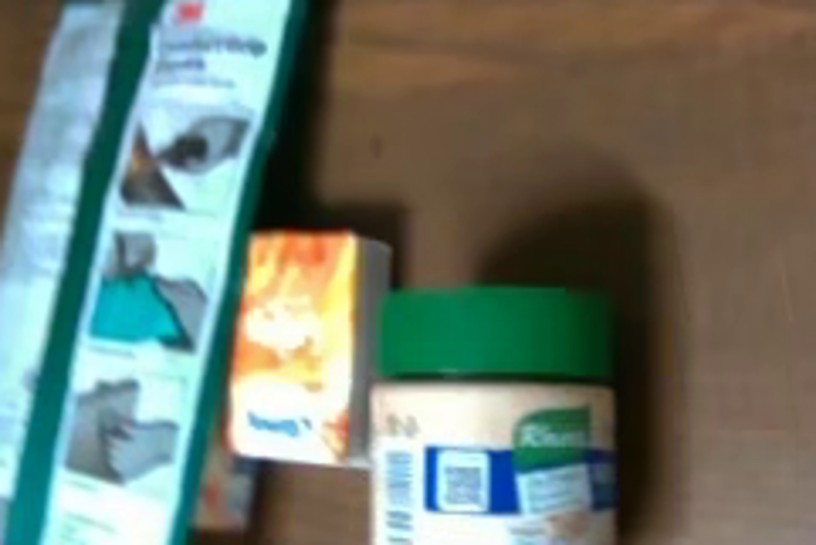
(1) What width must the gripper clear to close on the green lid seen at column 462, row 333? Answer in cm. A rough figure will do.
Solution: About 2cm across.
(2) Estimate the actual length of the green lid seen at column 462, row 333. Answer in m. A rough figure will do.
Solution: I'd say 0.06m.
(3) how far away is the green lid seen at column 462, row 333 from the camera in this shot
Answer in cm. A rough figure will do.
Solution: The camera is 28cm from the green lid seen at column 462, row 333.
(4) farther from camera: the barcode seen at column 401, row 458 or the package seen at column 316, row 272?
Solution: That's the package.
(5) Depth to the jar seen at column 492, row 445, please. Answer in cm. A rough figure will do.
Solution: 27cm or so.
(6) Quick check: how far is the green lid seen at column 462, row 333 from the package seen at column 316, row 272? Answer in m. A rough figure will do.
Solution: Close to 0.09m.
